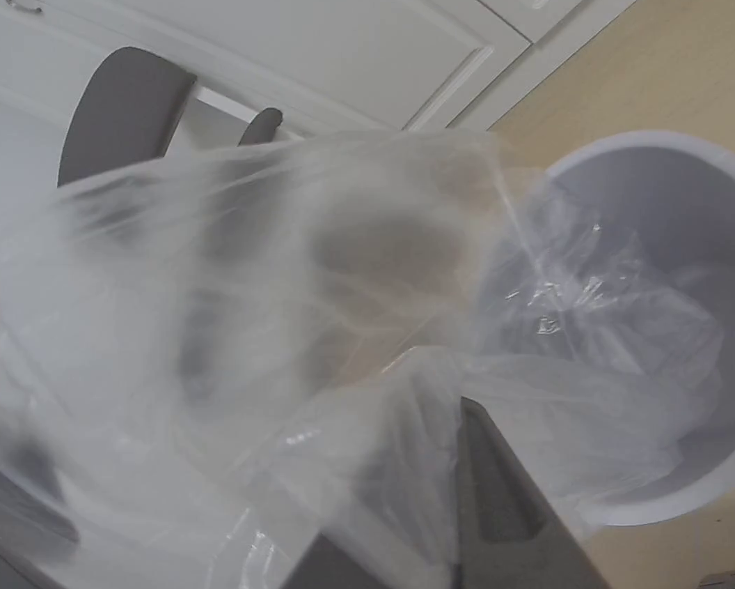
- i need the depth for pixel (539,143)
Round it.
- ~22 in.
- Order pixel (328,53) and pixel (683,191) by distance to the camera: which is closest?
- Pixel (683,191).
- please estimate depth for pixel (731,470)
Round it.
- ~4 in.
- Give the depth of pixel (704,39) relative to the camera. Round it.
- ~11 in.
